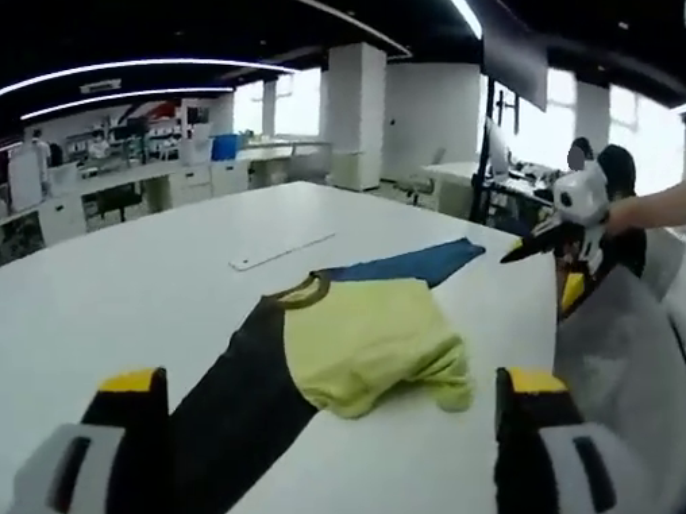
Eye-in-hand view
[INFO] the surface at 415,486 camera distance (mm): 197
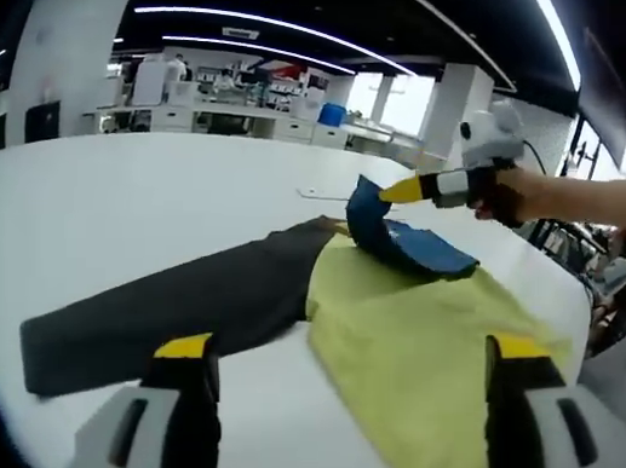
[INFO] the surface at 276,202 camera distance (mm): 475
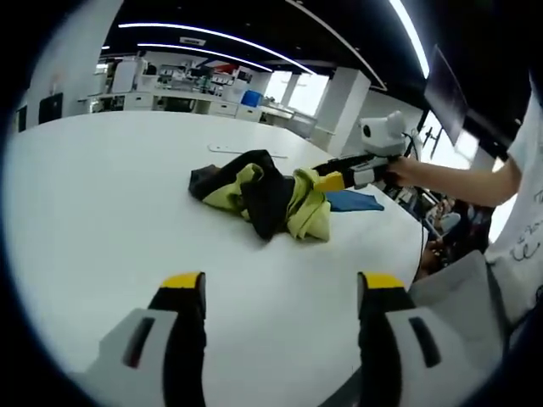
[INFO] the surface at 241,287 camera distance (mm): 189
